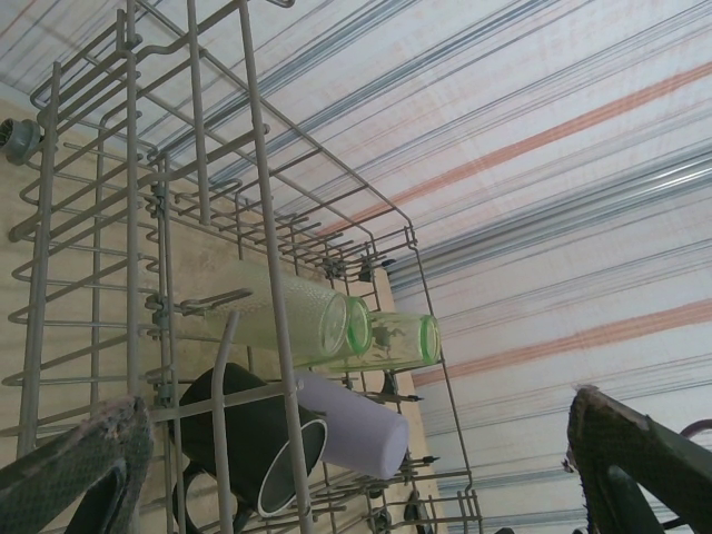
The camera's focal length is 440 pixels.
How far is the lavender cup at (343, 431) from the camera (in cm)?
42.2
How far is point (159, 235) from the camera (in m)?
0.399
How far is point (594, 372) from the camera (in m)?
0.823
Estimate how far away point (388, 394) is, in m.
0.629
